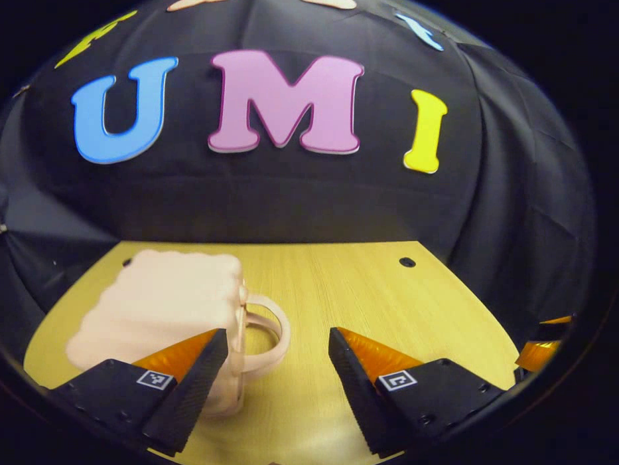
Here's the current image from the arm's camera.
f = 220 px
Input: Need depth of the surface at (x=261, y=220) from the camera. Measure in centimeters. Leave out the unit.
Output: 56
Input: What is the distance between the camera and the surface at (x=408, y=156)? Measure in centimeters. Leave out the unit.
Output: 52
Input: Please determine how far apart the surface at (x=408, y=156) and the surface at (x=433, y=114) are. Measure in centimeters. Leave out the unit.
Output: 18
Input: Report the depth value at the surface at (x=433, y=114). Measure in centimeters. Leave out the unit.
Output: 45
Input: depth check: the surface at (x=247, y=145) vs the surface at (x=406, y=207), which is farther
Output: surface at (x=406, y=207)
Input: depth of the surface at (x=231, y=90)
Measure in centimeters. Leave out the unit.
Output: 33
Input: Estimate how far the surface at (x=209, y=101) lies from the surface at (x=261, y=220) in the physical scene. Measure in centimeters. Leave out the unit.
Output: 37
